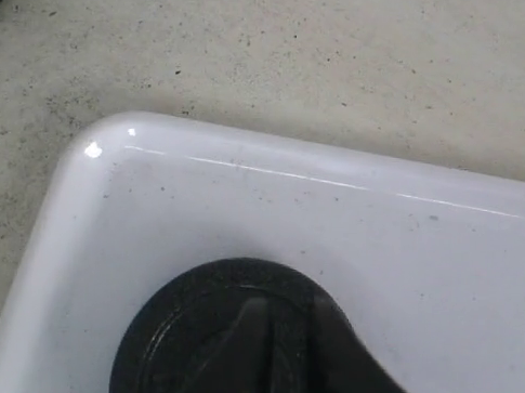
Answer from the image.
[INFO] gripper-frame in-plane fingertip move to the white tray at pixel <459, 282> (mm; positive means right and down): 68, 37
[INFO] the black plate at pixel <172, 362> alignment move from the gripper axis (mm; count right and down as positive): -43, 53
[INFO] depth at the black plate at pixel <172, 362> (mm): 193
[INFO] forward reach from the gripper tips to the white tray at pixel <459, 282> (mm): 87
